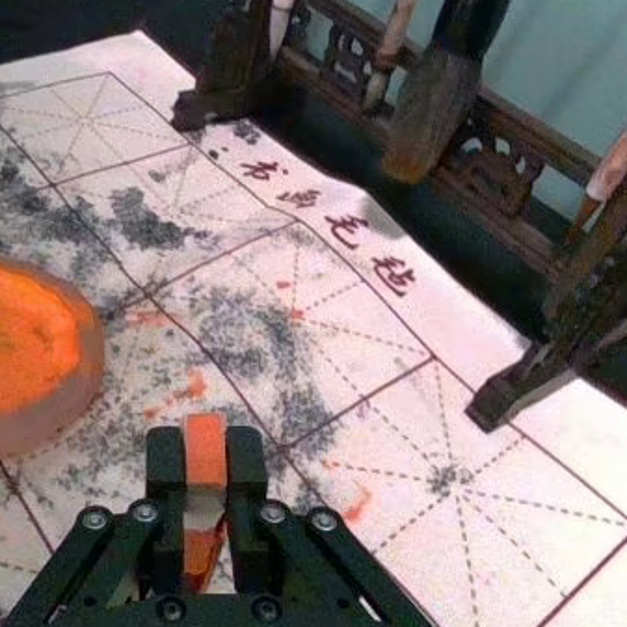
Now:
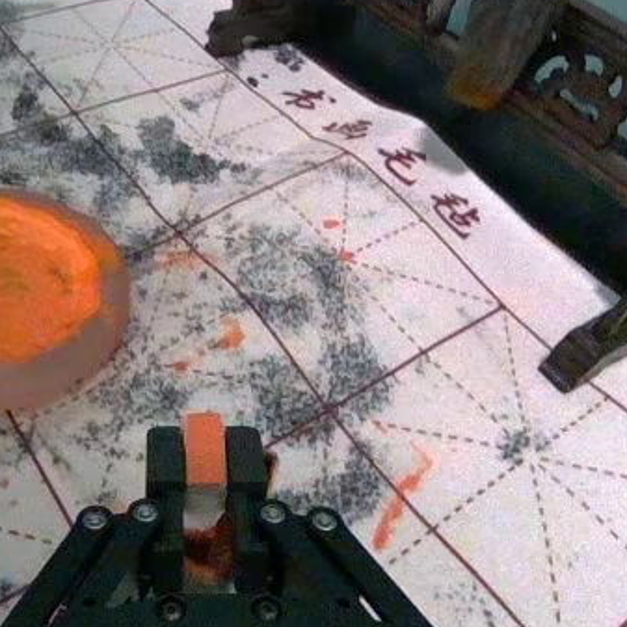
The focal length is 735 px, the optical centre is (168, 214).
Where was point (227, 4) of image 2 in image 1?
[191, 84]
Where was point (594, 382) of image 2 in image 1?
[512, 422]
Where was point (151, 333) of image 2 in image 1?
[124, 385]
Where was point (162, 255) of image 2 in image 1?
[133, 315]
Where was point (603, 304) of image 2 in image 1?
[520, 353]
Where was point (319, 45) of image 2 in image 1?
[273, 121]
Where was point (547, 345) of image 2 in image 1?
[472, 390]
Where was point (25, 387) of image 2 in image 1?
[12, 435]
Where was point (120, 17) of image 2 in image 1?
[93, 95]
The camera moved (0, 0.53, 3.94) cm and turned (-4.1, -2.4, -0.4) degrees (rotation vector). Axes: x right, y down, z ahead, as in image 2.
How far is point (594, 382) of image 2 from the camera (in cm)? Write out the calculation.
In image 1: (512, 422)
Lens distortion: small
With the camera's turn undone = (512, 422) rotated by (4.1, 2.4, 0.4) degrees = (542, 372)
Parallax in x = 542 - 594 = -52 px
Pixels from centre = 542 - 168 = 374 px
Depth = (focal length * move right - pixels from centre * move ahead) / parallax = (735 * 0 - 374 * 3.94) / (-52) = (0 - 1473.56) / (-52) = -1473.56 / (-52) = 28.3 cm
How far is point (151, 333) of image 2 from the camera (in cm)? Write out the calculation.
In image 1: (124, 385)
Lens distortion: small
With the camera's turn undone = (124, 385) rotated by (4.1, 2.4, 0.4) degrees = (154, 330)
Parallax in x = 154 - 151 = 3 px, too small to triangulate
Depth by eye ~ 27.7 cm
